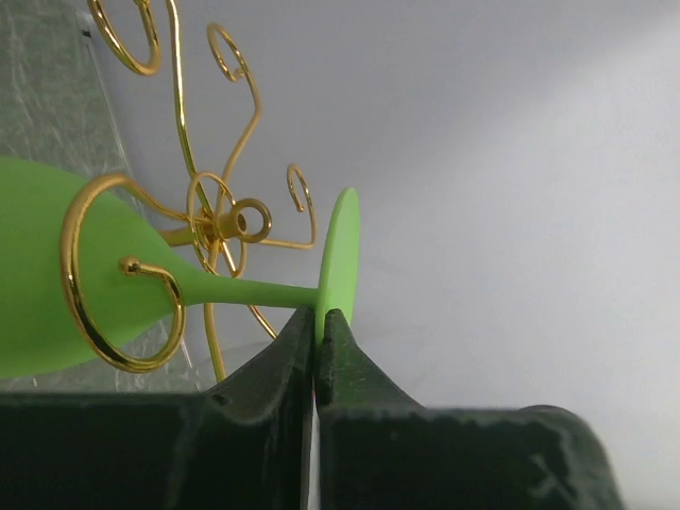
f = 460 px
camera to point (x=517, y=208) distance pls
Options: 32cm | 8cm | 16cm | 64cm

64cm

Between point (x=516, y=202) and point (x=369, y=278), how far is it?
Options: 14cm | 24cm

24cm

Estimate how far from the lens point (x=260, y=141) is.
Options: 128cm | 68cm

68cm

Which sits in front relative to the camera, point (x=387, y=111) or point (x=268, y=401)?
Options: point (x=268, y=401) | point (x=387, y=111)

point (x=268, y=401)

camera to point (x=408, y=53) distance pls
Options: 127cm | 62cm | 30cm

62cm

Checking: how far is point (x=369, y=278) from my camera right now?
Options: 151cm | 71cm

71cm

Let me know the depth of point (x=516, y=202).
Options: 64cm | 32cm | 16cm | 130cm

64cm

